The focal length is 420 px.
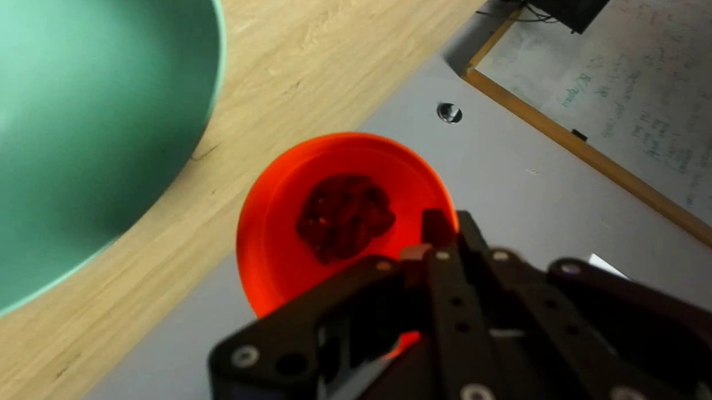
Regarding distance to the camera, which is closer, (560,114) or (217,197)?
(217,197)

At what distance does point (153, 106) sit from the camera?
18.3 cm

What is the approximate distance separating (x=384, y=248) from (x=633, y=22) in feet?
5.747

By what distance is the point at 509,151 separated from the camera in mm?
1130

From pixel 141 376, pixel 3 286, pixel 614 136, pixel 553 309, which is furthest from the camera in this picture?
pixel 614 136

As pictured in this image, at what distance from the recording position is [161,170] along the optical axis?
0.188 m

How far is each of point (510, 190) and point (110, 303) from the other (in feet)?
3.047

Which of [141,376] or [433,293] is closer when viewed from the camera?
[433,293]

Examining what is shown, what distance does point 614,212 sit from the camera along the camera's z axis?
1.069 m

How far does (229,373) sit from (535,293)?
7.1cm

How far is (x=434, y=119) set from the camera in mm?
1164

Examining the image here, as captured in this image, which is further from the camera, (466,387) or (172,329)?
(172,329)

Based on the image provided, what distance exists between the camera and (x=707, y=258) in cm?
104.7

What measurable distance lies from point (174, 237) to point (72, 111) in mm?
241

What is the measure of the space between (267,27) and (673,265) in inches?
44.80

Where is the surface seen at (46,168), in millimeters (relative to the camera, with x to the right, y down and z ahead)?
(-132, -14, 183)

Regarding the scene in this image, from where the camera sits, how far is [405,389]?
3.17 inches

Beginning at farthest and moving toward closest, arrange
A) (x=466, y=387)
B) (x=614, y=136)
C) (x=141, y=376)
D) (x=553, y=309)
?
(x=614, y=136) > (x=141, y=376) > (x=553, y=309) > (x=466, y=387)

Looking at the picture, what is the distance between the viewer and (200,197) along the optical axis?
1.312ft

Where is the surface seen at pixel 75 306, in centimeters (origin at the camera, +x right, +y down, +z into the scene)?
(-21.9, 8.3, 33.4)

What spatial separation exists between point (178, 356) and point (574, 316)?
59.0 centimetres

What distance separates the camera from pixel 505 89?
4.114ft

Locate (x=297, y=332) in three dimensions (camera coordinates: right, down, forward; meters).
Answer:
(-0.013, 0.029, 0.093)
